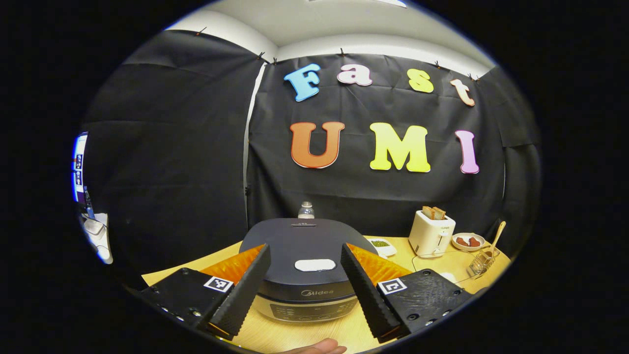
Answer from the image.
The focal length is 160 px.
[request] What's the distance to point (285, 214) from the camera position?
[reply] 86.0 cm
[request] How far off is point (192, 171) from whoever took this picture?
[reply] 62.8 cm
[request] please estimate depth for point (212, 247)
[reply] 70.7 cm
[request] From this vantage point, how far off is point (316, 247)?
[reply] 21.1 cm
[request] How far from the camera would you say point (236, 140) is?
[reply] 82.3 cm
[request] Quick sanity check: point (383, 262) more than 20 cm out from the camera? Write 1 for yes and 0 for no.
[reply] 0
